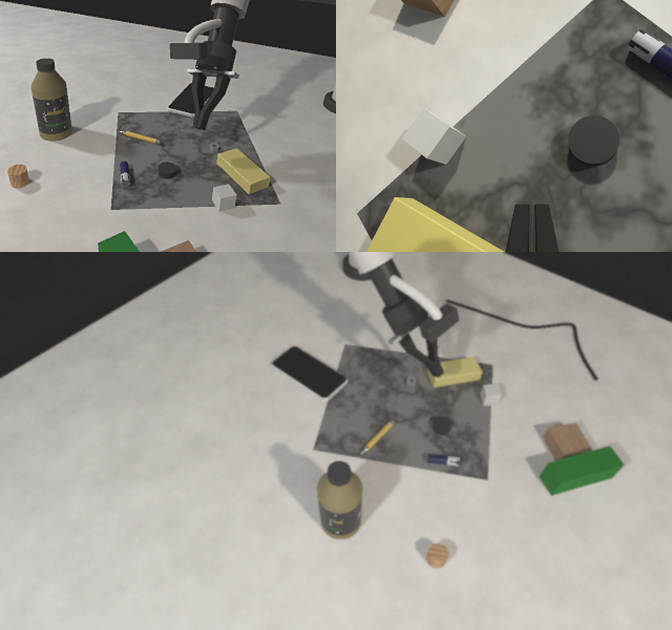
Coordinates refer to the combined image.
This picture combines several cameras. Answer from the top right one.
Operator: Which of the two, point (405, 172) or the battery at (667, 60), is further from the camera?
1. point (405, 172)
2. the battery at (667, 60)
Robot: 1
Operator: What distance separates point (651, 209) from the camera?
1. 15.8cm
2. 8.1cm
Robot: 1
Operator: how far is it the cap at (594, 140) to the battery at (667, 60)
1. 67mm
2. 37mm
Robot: 1
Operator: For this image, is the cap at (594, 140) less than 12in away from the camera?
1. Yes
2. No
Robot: 1
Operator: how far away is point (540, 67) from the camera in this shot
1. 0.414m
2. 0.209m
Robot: 2
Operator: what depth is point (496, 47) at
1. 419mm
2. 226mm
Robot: 2
